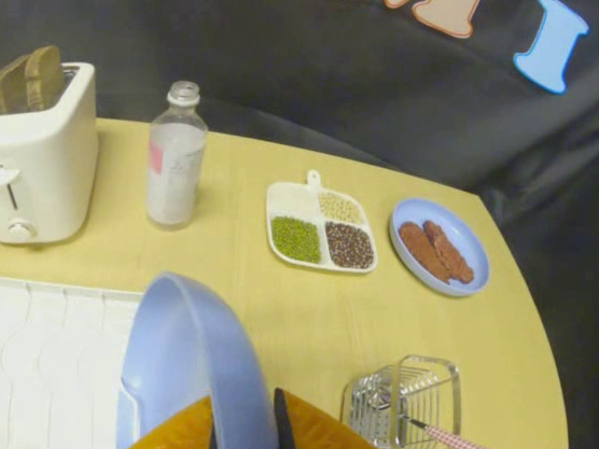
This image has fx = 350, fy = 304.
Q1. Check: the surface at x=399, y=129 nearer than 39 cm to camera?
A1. no

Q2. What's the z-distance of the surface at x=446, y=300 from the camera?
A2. 49.2 cm

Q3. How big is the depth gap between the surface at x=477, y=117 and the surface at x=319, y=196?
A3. 15.5 cm

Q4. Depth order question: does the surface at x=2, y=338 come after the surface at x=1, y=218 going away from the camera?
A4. no

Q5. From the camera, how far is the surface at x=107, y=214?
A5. 40.7 cm

